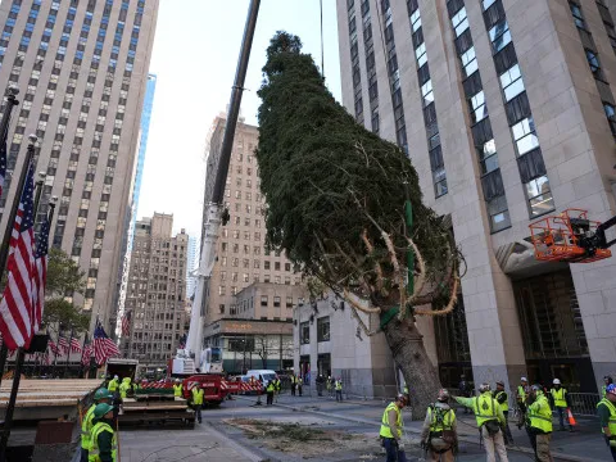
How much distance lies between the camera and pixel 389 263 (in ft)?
57.7

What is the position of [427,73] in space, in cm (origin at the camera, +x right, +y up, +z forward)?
(988, 1299, 3474)

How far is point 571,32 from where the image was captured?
2566cm

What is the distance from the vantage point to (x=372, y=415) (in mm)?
23107

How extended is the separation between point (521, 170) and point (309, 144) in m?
14.9

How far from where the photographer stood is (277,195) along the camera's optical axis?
60.4 ft

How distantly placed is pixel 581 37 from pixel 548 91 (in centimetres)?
565

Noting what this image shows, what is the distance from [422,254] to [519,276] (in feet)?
37.1

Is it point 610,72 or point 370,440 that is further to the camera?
point 610,72

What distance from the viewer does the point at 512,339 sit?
25085mm

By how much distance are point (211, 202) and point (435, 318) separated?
20.3 meters

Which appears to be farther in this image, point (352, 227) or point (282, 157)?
point (282, 157)

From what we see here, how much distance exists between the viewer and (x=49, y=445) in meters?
9.59

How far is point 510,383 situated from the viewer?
23.9 meters

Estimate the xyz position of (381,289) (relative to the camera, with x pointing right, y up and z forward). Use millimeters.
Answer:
(2855, -2264, 16292)

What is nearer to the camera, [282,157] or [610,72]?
[282,157]

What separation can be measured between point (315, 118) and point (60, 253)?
43748 mm

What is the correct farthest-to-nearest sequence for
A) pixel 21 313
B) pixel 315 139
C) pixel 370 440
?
1. pixel 315 139
2. pixel 370 440
3. pixel 21 313

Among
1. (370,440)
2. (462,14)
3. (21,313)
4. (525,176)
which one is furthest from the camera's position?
(462,14)

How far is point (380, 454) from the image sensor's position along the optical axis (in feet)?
41.4

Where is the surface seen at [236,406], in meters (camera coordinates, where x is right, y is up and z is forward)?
(-5.26, -12.88, 30.44)

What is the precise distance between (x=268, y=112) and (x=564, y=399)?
18906 millimetres

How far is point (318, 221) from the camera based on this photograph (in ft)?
55.0
